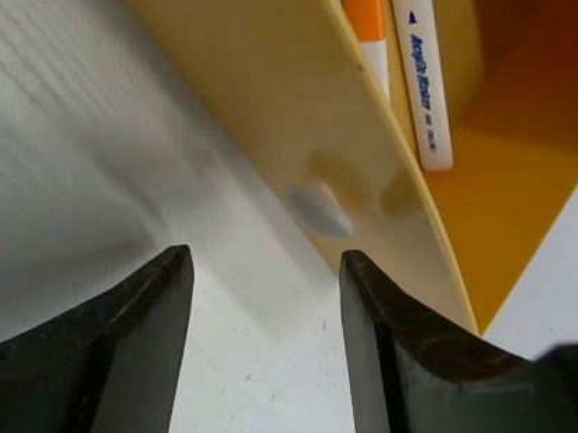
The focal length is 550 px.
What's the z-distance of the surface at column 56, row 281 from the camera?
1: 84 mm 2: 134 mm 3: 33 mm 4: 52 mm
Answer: 2
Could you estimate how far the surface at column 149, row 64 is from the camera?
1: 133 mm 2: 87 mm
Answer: 1
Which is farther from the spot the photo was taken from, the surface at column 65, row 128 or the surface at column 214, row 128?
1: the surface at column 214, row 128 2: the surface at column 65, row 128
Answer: 1
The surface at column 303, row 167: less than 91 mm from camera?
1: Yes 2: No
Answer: 2
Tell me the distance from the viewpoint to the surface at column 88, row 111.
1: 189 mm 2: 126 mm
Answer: 2
